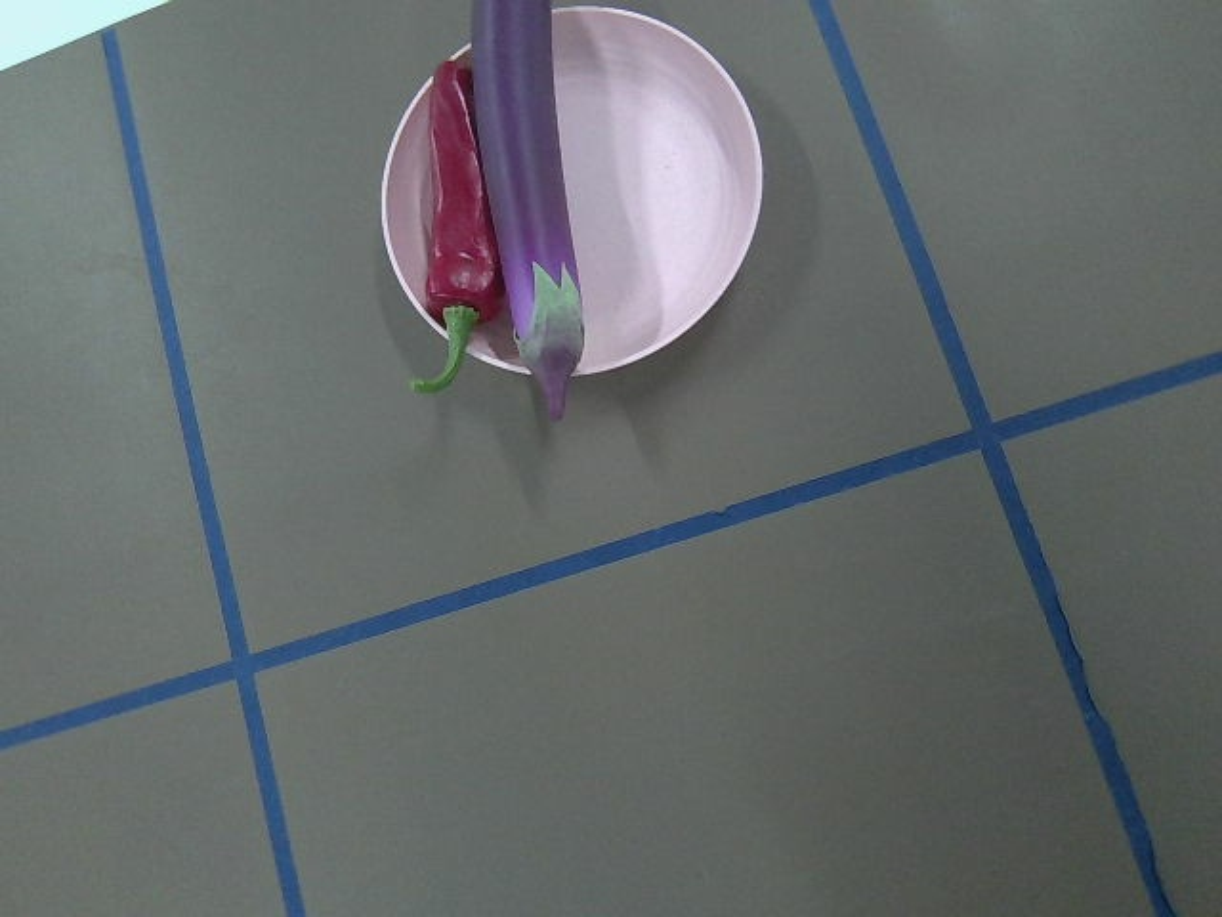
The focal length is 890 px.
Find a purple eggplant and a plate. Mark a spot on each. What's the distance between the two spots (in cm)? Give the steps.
Purple eggplant: pixel (510, 29), depth ≈ 43.4 cm
Plate: pixel (659, 142), depth ≈ 47.7 cm
Offset in the image plane ≈ 8.5 cm
Depth offset = 47.7 − 43.4 = 4.3 cm
Distance = √(offset in the image plane² + depth offset²) = √(8.5² + 4.3²) = 9.5 cm
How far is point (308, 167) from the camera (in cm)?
51.2
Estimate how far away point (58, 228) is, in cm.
53.3
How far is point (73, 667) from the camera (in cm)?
49.3
